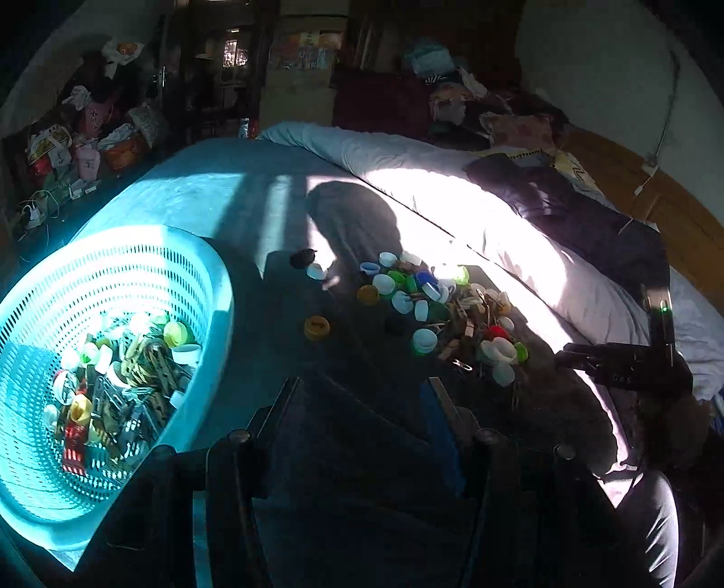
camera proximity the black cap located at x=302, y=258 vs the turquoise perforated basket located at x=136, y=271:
the turquoise perforated basket
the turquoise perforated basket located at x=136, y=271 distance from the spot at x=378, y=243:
41 centimetres
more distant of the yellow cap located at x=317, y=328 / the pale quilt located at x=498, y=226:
the pale quilt
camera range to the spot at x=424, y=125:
140 centimetres
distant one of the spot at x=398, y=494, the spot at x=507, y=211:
the spot at x=507, y=211
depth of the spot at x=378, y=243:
52 centimetres
